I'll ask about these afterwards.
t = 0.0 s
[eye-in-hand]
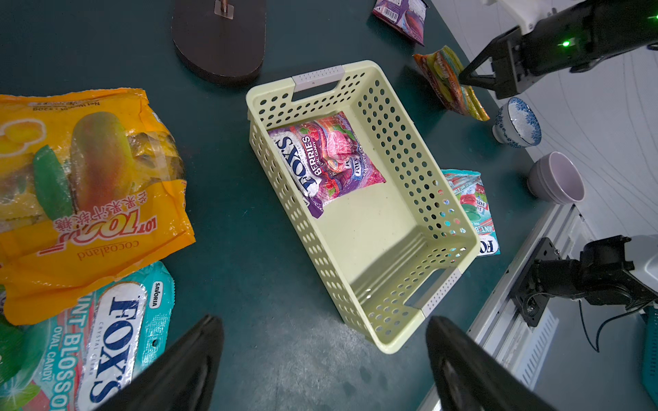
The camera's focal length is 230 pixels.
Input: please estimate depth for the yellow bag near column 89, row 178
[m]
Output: 0.196
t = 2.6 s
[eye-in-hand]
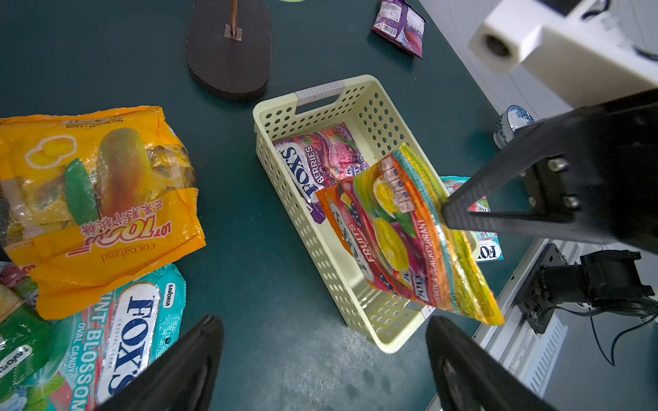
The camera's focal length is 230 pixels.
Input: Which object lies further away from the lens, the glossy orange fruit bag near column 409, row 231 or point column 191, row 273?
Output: point column 191, row 273
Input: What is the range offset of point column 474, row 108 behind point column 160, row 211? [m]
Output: 0.353
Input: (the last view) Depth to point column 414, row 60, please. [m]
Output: 0.544
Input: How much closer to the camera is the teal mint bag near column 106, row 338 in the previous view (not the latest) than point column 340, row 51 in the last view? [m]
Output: 0.265
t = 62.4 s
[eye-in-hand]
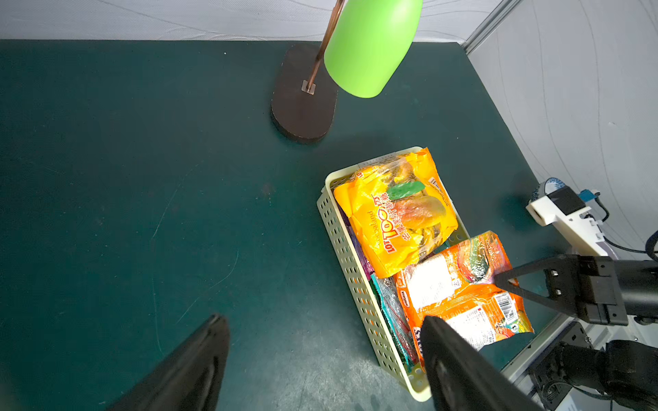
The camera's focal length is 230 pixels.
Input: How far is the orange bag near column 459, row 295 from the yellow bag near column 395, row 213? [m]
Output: 0.134
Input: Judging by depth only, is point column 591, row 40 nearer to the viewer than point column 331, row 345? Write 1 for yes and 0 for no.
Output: 0
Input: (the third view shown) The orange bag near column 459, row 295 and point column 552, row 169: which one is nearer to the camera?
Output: orange bag near column 459, row 295
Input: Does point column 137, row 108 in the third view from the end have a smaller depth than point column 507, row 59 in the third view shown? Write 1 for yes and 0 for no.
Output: 1
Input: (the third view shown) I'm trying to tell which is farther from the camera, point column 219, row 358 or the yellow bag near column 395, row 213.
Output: yellow bag near column 395, row 213
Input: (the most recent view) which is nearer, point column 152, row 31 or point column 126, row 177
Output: point column 126, row 177
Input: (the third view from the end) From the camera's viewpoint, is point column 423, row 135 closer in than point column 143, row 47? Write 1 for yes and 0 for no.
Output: 0
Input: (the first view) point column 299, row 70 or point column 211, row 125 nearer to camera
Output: point column 211, row 125
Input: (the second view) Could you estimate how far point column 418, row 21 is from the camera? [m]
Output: 0.568
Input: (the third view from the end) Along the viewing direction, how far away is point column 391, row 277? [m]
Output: 0.335
